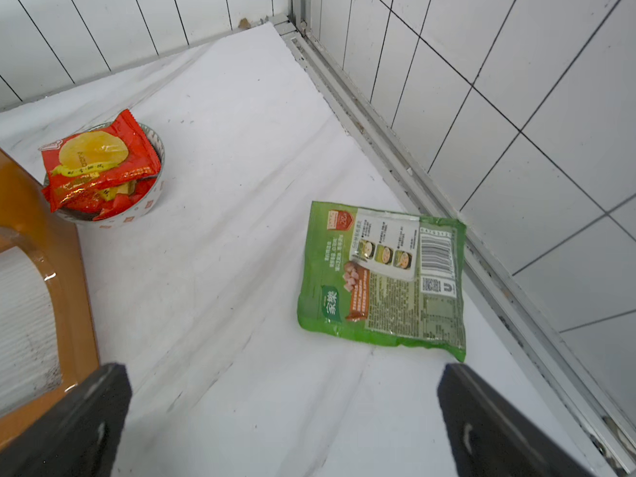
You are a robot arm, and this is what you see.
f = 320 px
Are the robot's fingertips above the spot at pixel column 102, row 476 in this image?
yes
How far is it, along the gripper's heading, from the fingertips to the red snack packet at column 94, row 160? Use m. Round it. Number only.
0.23
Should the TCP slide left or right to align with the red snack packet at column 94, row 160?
left
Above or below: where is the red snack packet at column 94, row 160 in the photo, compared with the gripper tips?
above
